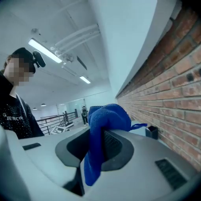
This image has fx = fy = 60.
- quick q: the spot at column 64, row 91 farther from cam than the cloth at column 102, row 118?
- yes
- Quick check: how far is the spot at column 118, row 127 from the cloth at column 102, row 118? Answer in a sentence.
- As the crow flies, the spot at column 118, row 127 to the cloth at column 102, row 118 is 0.04 metres.
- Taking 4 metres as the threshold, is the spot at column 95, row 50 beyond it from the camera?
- no
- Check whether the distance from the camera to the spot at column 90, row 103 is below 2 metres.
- no
